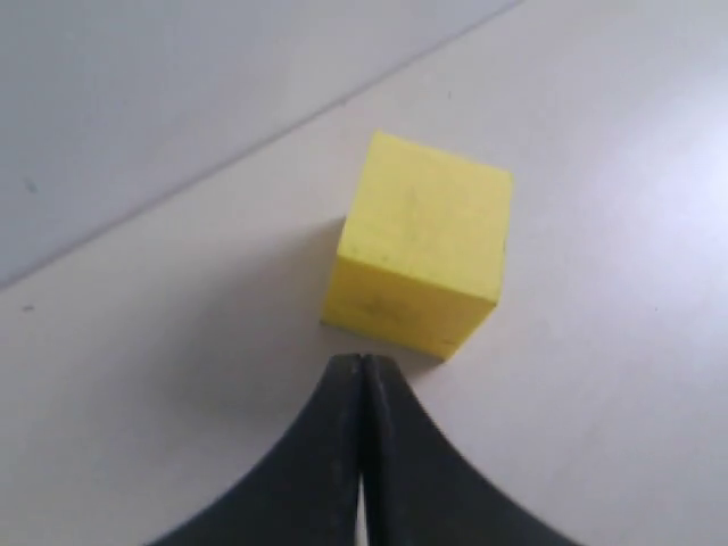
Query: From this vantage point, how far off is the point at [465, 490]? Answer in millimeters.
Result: 70
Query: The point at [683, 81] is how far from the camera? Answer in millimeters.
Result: 375
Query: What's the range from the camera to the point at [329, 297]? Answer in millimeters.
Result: 218
